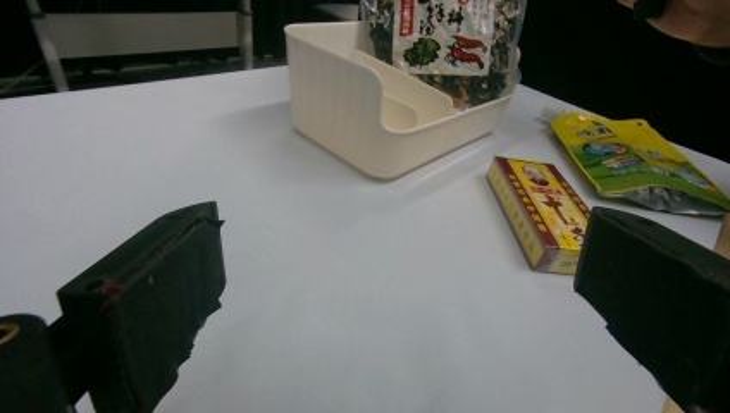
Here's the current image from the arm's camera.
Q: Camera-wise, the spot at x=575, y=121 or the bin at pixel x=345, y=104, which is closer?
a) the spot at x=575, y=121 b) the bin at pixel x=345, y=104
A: b) the bin at pixel x=345, y=104
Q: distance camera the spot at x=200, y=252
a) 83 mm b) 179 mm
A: a) 83 mm
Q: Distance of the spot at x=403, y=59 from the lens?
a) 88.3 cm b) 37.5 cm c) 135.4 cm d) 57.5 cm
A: b) 37.5 cm
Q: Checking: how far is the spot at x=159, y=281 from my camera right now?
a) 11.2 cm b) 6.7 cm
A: b) 6.7 cm
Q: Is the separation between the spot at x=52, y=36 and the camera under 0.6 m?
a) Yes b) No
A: b) No
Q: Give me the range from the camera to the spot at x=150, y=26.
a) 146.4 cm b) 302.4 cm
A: a) 146.4 cm
